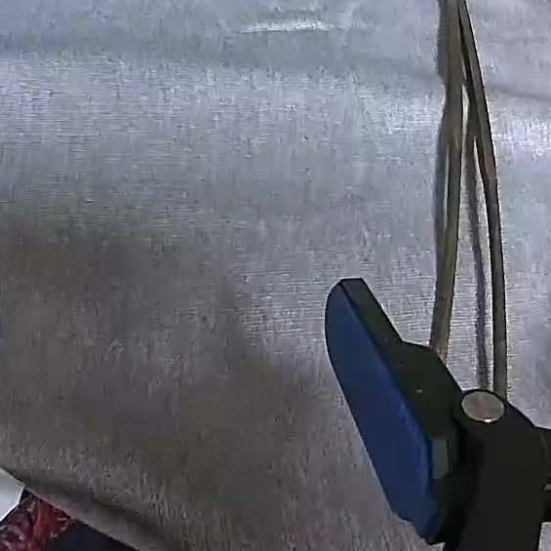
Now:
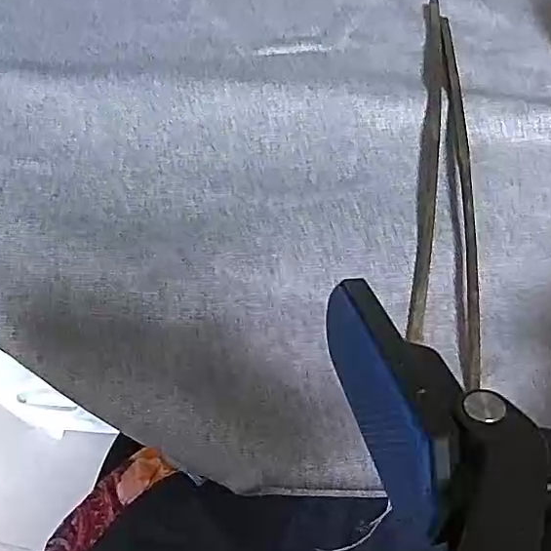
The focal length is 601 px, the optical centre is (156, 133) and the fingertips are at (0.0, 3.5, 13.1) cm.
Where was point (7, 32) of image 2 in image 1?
out of view
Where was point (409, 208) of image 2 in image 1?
[425, 233]
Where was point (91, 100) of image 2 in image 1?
[41, 84]
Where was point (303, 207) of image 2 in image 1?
[301, 232]
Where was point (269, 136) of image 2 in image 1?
[260, 135]
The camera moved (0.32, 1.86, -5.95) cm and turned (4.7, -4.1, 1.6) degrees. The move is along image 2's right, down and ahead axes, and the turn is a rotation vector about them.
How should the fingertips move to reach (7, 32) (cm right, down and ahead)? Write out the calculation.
Same point in image 1: out of view, so can't triangulate
Depth by eye ≈ 36.0 cm
Right of the camera ≈ -9.2 cm
Down from the camera ≈ -6.3 cm
From the fingertips = (right, down, depth) − fingertips = (-9.2, -6.3, 36.0) − (0.0, 3.5, 13.1) = (-9.2, -9.8, 22.9) cm
Would the fingertips close on that exact spot? no
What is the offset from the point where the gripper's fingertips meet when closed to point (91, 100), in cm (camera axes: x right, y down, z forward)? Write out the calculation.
Same point in image 1: (41, 84)
Lens distortion: small
Without the rotation = (41, 84) rotated by (-4.7, 4.1, -1.6) degrees = (85, 136)
Shift in y = 136 − 100 = 36 px
Pixels from centre = 136 − 133 = 3 px
Depth = (focal length × move down − pixels from centre × move ahead) ÷ shift = (601 × 1.86 − 3 × (-5.95)) ÷ 36 = (1117.86 − (-17.85)) ÷ 36 = 1135.71 ÷ 36 = 31.5 cm
Right of the camera = (x − centre x) × depth ÷ focal length = (91 − 156) × 31.5 ÷ 601 = -3.4 cm
Down from the camera = (y − centre y) × depth ÷ focal length = (100 − 133) × 31.5 ÷ 601 = -1.7 cm
From the fingertips = (right, down, depth) − fingertips = (-3.4, -1.7, 31.5) − (0.0, 3.5, 13.1) = (-3.4, -5.2, 18.4) cm
Would the fingertips close on that exact spot? no
